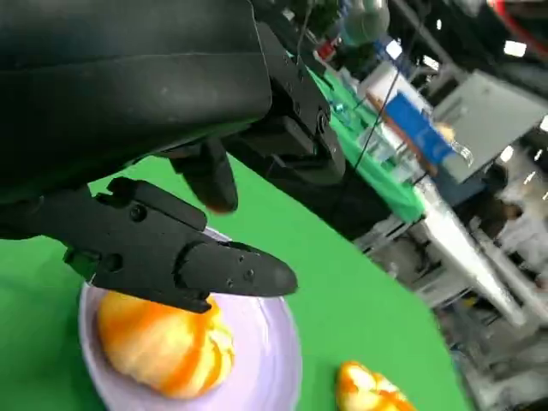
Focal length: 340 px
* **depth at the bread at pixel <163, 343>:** 0.21 m.
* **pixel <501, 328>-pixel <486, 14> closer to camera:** Pixel <501, 328>.
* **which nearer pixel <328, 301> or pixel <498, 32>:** Pixel <328, 301>.
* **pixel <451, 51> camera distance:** 5.06 m.
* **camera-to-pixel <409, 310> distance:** 0.61 m.
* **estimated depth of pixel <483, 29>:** 4.86 m.
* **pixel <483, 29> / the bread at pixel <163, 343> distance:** 6.18 m.
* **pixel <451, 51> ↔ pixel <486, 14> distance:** 0.60 m.
